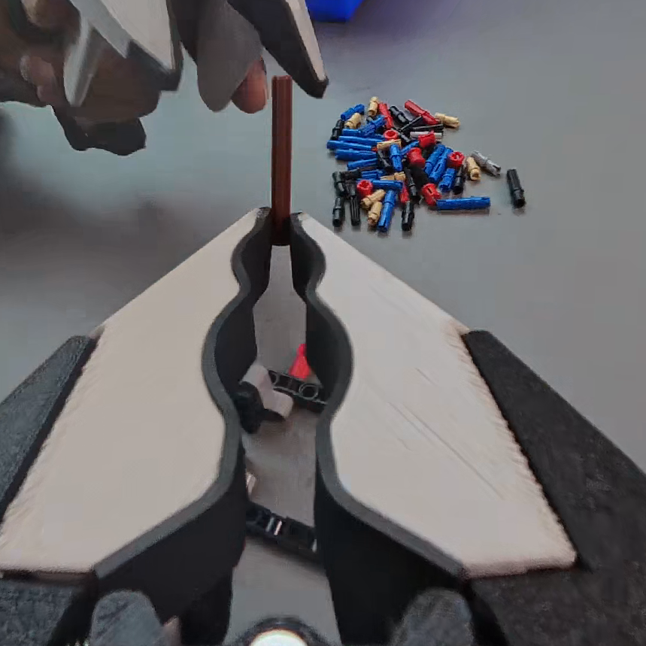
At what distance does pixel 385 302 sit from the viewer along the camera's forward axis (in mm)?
104

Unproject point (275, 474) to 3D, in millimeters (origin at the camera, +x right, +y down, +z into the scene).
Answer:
(-17, 52, 215)

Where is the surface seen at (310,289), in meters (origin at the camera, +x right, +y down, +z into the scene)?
(-0.003, -0.007, 0.123)

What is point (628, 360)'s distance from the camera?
0.230 meters

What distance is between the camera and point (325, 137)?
12.84 inches

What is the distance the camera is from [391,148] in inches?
11.90

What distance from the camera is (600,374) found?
228mm

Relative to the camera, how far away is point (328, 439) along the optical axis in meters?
0.080

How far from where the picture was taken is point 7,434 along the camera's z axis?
0.254ft

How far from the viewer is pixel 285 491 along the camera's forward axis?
8.35 inches

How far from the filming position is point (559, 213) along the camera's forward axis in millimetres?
276

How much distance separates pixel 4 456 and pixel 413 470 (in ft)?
0.166

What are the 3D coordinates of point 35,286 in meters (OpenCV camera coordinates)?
(-0.137, -0.018, 0.279)
